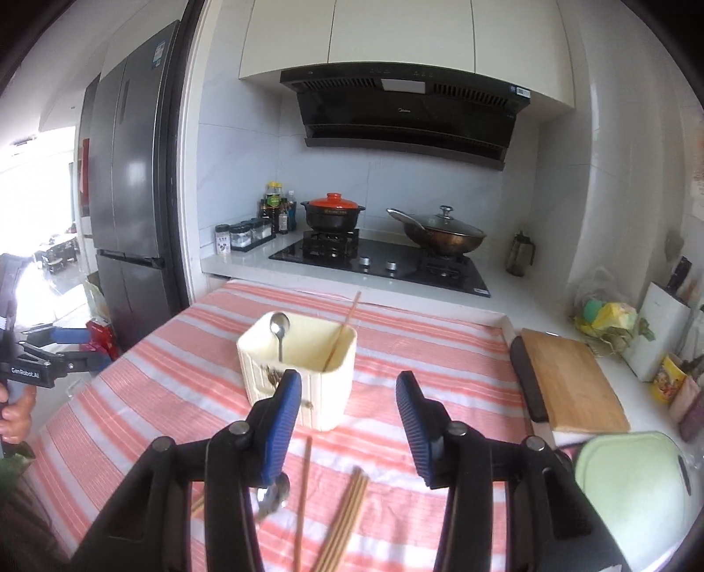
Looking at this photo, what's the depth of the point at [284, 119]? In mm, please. approx. 1116mm
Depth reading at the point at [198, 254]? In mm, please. approx. 868mm
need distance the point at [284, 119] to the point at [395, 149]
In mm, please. approx. 604mm
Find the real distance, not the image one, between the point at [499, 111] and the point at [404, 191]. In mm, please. approx. 580mm
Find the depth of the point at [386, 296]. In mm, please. approx. 752mm
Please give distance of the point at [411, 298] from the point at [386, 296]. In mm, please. approx. 68mm
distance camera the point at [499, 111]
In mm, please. approx. 699mm
